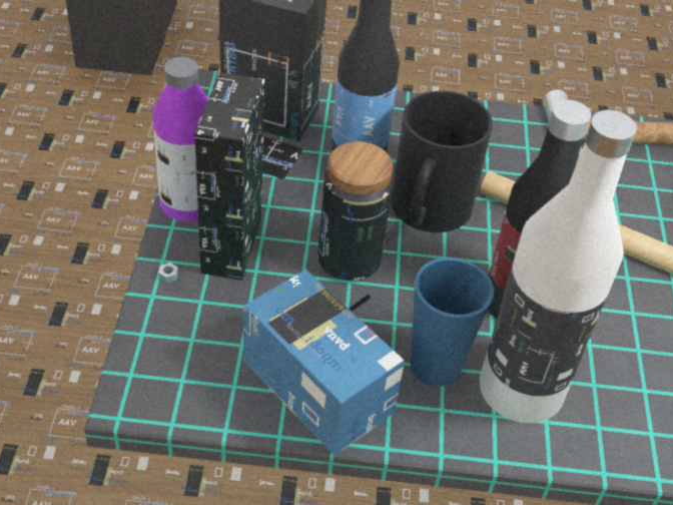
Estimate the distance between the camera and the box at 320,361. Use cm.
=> ~79.9cm
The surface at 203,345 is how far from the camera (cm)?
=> ~89.8cm
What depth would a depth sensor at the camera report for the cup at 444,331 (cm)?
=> ~81.6cm
